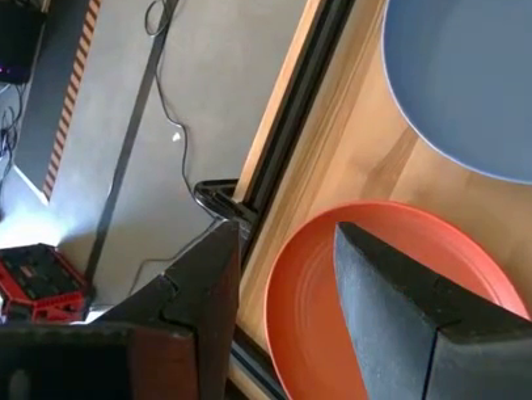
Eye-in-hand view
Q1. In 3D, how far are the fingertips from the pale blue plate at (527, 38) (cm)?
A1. Around 25.2 cm.

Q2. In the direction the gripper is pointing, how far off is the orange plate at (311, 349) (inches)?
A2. Around 7.2 in.

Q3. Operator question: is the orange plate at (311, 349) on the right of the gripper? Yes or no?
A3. Yes.

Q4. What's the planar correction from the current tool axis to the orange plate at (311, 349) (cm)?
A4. 3.7 cm right and 20.7 cm down.

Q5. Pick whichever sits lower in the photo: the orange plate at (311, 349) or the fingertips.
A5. The orange plate at (311, 349).

